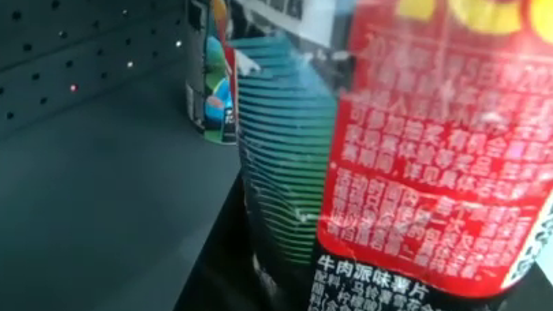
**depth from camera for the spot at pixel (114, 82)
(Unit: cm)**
38.0 centimetres

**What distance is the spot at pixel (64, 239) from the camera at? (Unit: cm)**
29.1 centimetres

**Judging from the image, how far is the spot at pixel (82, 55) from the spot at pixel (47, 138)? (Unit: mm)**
67 millimetres

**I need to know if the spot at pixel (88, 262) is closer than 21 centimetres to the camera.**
no

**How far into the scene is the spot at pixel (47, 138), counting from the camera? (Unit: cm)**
33.7 centimetres

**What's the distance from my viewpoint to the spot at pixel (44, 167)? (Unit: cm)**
32.1 centimetres

